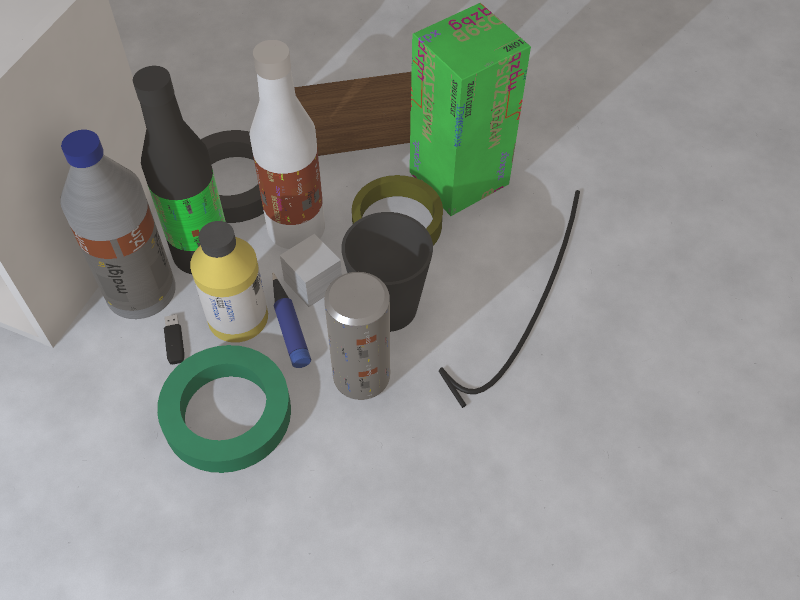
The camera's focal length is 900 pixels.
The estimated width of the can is 5 centimetres.
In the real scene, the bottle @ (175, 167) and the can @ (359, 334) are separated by 22 centimetres, point to point.
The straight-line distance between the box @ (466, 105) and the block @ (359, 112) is 17 centimetres.
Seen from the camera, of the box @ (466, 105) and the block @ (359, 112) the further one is the block.
